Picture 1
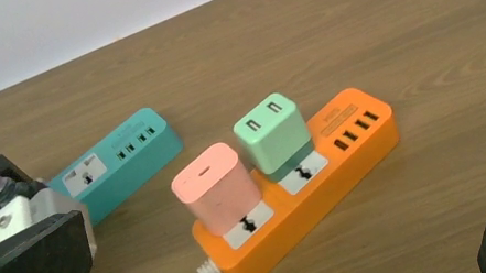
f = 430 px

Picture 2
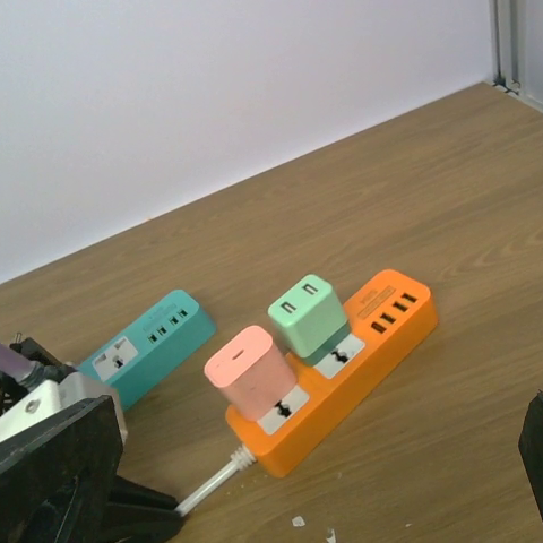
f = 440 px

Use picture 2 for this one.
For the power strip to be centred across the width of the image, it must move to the right.
